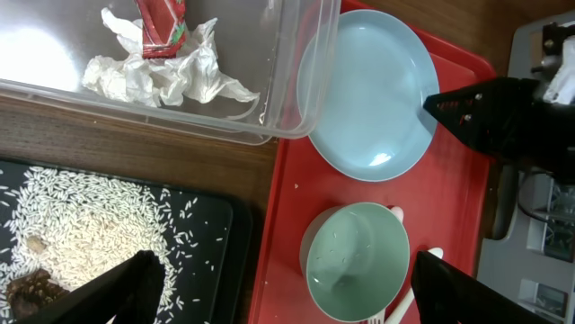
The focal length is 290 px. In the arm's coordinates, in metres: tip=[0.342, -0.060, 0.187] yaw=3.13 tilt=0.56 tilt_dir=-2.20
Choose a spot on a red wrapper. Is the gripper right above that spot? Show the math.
Red wrapper: at (160, 49)
Going straight down, the gripper lands at: (216, 197)
Error right in the image ≈ -0.047 m
Error up in the image ≈ 0.113 m
Image right, in the arm's axes = (cos(yaw), sin(yaw)) = (cos(3.13), sin(3.13)) = (-1.000, 0.012)
Image up, in the arm's axes = (-sin(yaw), cos(yaw)) = (-0.012, -1.000)
Move = error right × image right + error up × image up = -0.047 × (-1.000, 0.012) + 0.113 × (-0.012, -1.000) = (0.046, -0.114) m
New position = tip + move = (0.342, -0.060) + (0.046, -0.114) = (0.388, -0.174) m
Distance to move = √(0.046² + (-0.114)²) = 0.123 m
Lined up (within 0.02 m)? 0.123 ≥ 0.02, so no
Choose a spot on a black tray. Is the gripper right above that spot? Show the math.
Black tray: at (218, 210)
Going straight down, the gripper lands at: (216, 197)
Error right in the image ≈ 0.002 m
Error up in the image ≈ -0.012 m
Image right, in the arm's axes = (cos(yaw), sin(yaw)) = (cos(3.13), sin(3.13)) = (-1.000, 0.012)
Image up, in the arm's axes = (-sin(yaw), cos(yaw)) = (-0.012, -1.000)
Move = error right × image right + error up × image up = 0.002 × (-1.000, 0.012) + (-0.012) × (-0.012, -1.000) = (-0.002, 0.012) m
New position = tip + move = (0.342, -0.060) + (-0.002, 0.012) = (0.340, -0.048) m
Distance to move = √((-0.002)² + 0.012²) = 0.012 m
Lined up (within 0.02 m)? 0.012 < 0.02, so yes
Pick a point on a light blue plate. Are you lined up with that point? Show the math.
Light blue plate: at (372, 135)
Going straight down, the gripper lands at: (216, 197)
Error right in the image ≈ 0.175 m
Error up in the image ≈ 0.066 m
Image right, in the arm's axes = (cos(yaw), sin(yaw)) = (cos(3.13), sin(3.13)) = (-1.000, 0.012)
Image up, in the arm's axes = (-sin(yaw), cos(yaw)) = (-0.012, -1.000)
Move = error right × image right + error up × image up = 0.175 × (-1.000, 0.012) + 0.066 × (-0.012, -1.000) = (-0.176, -0.064) m
New position = tip + move = (0.342, -0.060) + (-0.176, -0.064) = (0.166, -0.124) m
Distance to move = √((-0.176)² + (-0.064)²) = 0.187 m
Lined up (within 0.02 m)? 0.187 ≥ 0.02, so no
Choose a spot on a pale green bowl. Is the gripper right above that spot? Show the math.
Pale green bowl: at (354, 252)
Going straight down, the gripper lands at: (216, 197)
Error right in the image ≈ 0.154 m
Error up in the image ≈ -0.067 m
Image right, in the arm's axes = (cos(yaw), sin(yaw)) = (cos(3.13), sin(3.13)) = (-1.000, 0.012)
Image up, in the arm's axes = (-sin(yaw), cos(yaw)) = (-0.012, -1.000)
Move = error right × image right + error up × image up = 0.154 × (-1.000, 0.012) + (-0.067) × (-0.012, -1.000) = (-0.153, 0.069) m
New position = tip + move = (0.342, -0.060) + (-0.153, 0.069) = (0.189, 0.009) m
Distance to move = √((-0.153)² + 0.069²) = 0.168 m
Lined up (within 0.02 m)? 0.168 ≥ 0.02, so no
